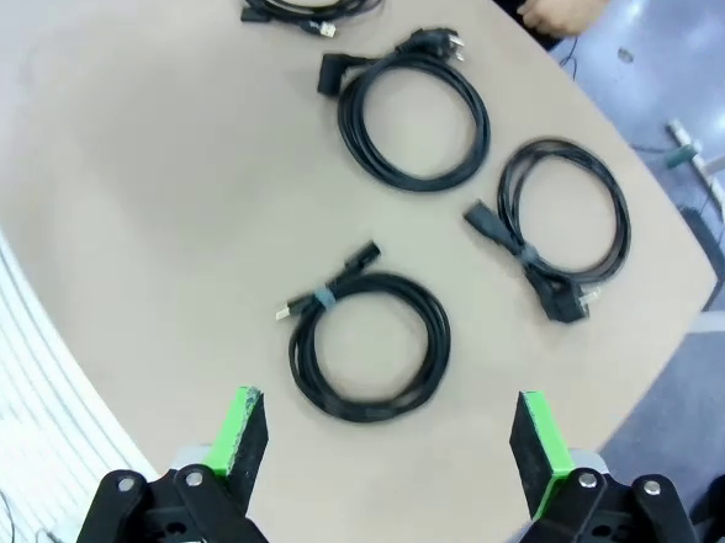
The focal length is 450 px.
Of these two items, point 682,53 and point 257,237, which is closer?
point 257,237

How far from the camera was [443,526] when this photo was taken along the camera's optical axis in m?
0.363

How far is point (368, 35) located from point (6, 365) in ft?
2.104

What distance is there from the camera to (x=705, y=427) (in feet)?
4.298

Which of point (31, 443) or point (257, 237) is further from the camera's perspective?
point (31, 443)

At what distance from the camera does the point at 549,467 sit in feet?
0.305

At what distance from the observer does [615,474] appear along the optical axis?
49.54 inches

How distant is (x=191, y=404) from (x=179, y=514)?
30.4 centimetres

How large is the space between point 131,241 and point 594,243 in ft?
1.491

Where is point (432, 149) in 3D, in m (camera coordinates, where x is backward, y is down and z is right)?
(-0.411, -0.116, 0.066)

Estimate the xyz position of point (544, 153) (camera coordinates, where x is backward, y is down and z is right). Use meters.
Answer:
(-0.415, -0.120, 0.184)

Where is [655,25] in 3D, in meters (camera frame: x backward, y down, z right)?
(-1.574, -1.198, 1.405)

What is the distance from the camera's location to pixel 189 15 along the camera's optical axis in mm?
412

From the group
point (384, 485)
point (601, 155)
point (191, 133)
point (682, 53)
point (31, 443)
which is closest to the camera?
point (384, 485)

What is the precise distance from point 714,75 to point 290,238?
94.56 inches

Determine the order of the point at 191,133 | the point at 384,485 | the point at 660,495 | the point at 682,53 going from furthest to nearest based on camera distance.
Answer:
the point at 682,53
the point at 191,133
the point at 384,485
the point at 660,495

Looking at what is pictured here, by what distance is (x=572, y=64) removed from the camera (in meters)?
1.465

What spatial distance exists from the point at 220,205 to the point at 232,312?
0.097 meters

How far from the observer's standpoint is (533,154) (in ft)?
1.375

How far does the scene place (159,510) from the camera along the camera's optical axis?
0.083 meters

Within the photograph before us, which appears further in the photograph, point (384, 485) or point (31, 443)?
point (31, 443)

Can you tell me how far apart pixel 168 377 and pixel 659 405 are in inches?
63.16

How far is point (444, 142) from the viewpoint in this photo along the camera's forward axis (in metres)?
0.414
